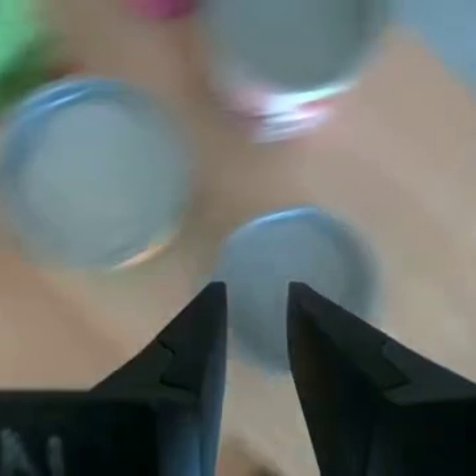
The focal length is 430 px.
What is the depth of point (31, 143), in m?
0.14
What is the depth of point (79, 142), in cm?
14.4
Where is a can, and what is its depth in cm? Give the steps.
Location: (89, 184)
Edge pixels: (89, 78), (89, 269)
Size in pixels = 269 − 78 = 191 px
True size ≈ 6.3 cm
Distance from the camera = focal length × true size ÷ size in pixels = 430 × 6.3 ÷ 191 = 14.2 cm
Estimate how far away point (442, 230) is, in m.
0.20
